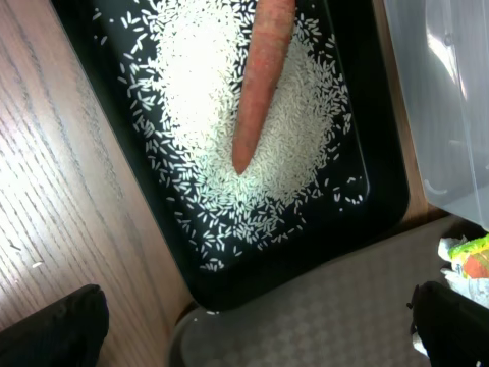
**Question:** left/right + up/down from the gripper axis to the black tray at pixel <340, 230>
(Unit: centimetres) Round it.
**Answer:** 7 centimetres to the right, 9 centimetres down

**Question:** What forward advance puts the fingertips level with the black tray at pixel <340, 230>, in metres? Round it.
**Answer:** 0.17 metres

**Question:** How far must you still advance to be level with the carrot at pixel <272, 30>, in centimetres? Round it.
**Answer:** 17 centimetres

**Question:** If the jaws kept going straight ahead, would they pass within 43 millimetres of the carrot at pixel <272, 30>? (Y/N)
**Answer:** N

